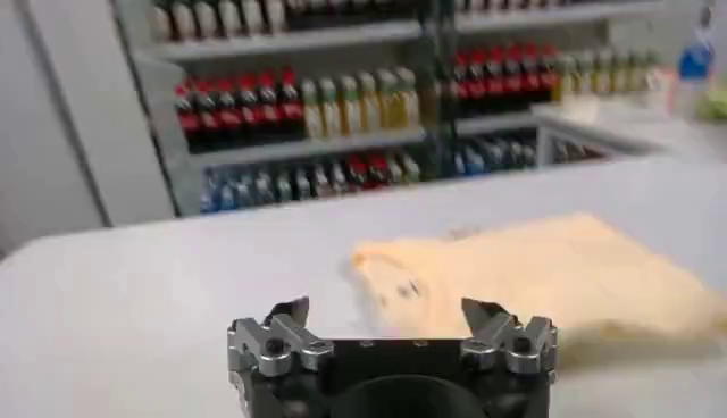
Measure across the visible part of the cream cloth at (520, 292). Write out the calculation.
Physical size ≈ 28.9 cm
Opposite edges: (378, 303), (700, 280)
Size in pixels = √((700 - 378)² + (303 - 280)²) = 323 px
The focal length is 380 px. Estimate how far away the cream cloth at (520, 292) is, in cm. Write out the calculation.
Distance = focal length · physical size / size in pixels = 380 · 28.9 / 323 = 34.0 cm
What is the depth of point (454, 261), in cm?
39.9
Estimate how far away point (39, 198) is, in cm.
187.7
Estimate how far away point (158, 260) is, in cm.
50.9
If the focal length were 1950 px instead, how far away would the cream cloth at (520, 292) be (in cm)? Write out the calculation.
Distance = focal length · physical size / size in pixels = 1950 · 28.9 / 323 = 174.5 cm
